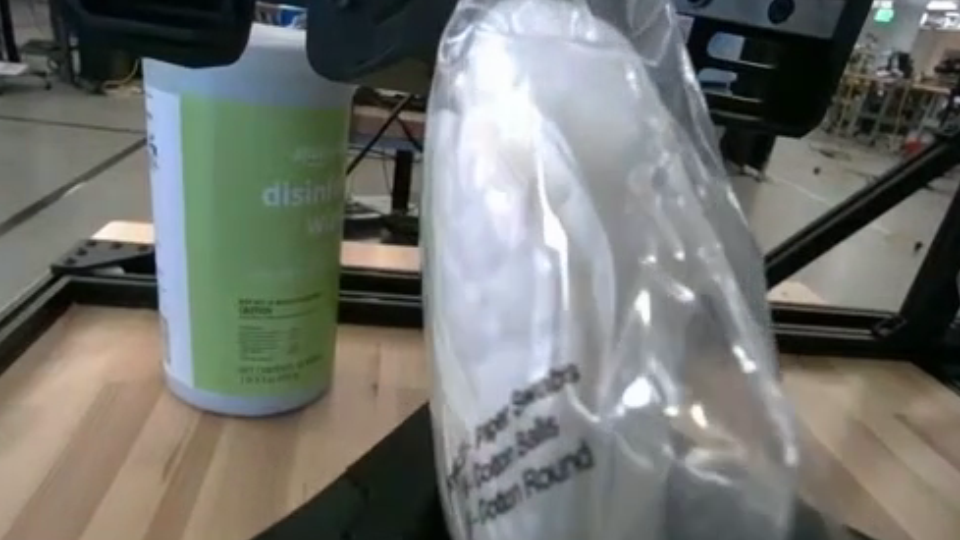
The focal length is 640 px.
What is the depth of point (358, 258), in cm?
63.2
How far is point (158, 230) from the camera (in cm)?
35.3
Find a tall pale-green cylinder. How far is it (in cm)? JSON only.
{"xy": [250, 118], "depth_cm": 31.4}
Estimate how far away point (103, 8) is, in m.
0.151
